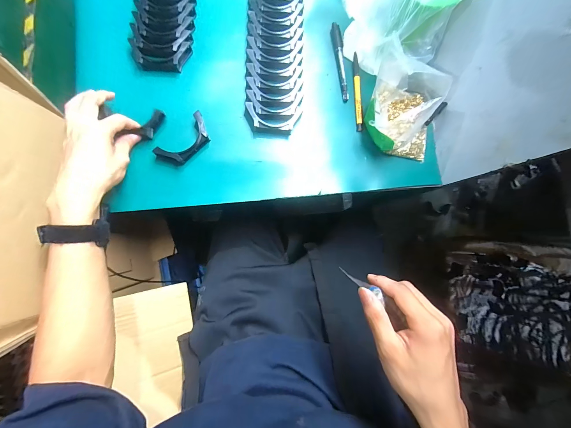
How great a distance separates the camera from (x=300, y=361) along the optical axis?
401 millimetres

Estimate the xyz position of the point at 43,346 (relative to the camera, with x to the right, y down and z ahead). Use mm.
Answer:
(-259, 142, 281)

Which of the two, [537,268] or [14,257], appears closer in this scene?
[14,257]

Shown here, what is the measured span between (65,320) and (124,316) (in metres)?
0.18

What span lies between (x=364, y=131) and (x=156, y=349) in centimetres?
52.8

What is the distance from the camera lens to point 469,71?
1.230 feet

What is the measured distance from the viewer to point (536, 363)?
95.0 cm

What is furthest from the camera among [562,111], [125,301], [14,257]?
[125,301]

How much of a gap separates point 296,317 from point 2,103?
1.715 ft

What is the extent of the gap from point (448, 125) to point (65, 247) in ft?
1.84

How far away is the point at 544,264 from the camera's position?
3.186 feet

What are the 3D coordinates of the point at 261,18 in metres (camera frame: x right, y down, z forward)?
(-0.040, -0.322, 0.430)

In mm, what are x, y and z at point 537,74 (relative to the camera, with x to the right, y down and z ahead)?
(279, -154, 287)

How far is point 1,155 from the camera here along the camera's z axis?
1.080 ft

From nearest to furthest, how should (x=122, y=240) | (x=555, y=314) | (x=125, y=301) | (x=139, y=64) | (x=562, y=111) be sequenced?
(x=562, y=111), (x=139, y=64), (x=125, y=301), (x=122, y=240), (x=555, y=314)

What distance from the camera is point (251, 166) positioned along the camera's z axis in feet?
1.40

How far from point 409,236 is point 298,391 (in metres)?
0.77

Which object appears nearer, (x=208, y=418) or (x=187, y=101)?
(x=208, y=418)

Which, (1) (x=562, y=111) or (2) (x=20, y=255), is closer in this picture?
(1) (x=562, y=111)

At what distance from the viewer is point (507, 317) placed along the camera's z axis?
3.171 feet

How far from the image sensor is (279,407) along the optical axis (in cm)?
34.2

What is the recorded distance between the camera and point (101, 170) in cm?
32.6

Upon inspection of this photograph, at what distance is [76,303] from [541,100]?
1.858 ft
